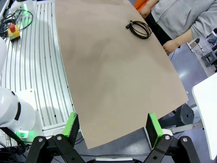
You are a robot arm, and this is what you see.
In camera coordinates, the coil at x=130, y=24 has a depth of 26 inches.
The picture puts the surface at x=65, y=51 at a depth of 19 inches.
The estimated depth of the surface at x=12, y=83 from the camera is 19 inches.
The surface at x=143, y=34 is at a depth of 27 inches.
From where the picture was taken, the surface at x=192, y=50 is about 108 inches away.
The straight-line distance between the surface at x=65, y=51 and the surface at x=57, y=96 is 8 inches.
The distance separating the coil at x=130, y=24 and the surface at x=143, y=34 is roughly 4 inches.
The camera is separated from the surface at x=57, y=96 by 21 inches.
